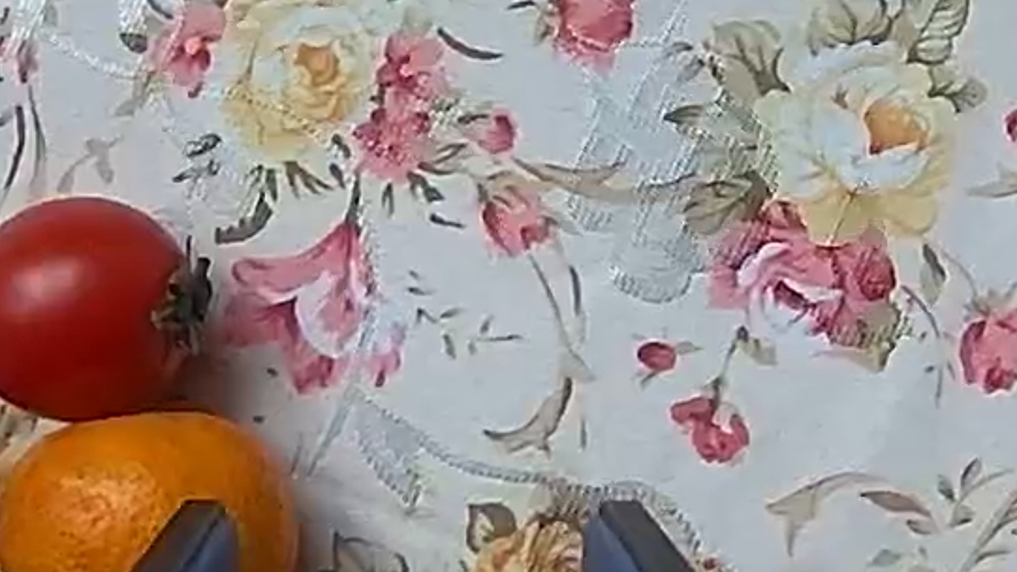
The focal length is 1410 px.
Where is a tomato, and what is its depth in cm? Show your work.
Pixel: (78, 303)
Opposite edges: (29, 409), (130, 207)
Size in pixels = √((130 - 29)² + (409 - 207)²) = 226 px
Real size ≈ 3.2 cm
Depth = focal length · real size / size in pixels = 1410 · 3.2 / 226 = 20.0 cm
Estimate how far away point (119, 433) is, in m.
0.18
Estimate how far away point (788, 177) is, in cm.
19.8
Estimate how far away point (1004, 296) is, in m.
0.19
